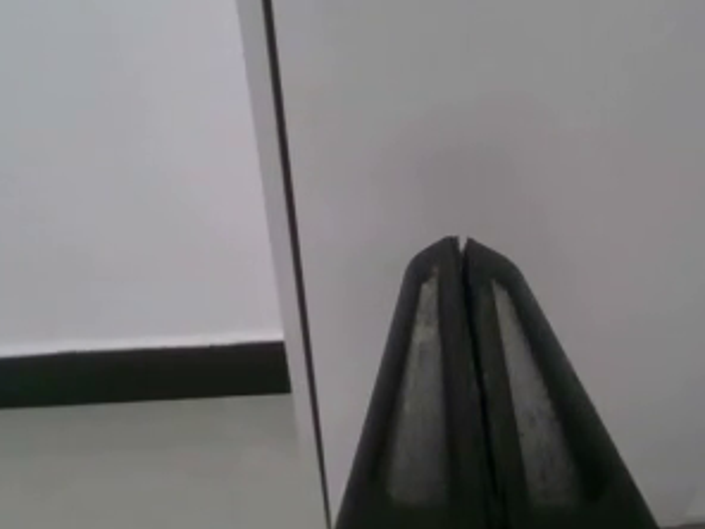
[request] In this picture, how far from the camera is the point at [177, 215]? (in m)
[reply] 0.596 m
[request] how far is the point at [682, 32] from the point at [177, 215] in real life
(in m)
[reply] 0.419 m
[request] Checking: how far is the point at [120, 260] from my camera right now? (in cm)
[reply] 62.2 cm
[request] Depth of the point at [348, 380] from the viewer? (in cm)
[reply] 35.0 cm
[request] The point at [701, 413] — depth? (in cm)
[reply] 38.0 cm
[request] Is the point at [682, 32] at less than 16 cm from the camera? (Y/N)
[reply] N
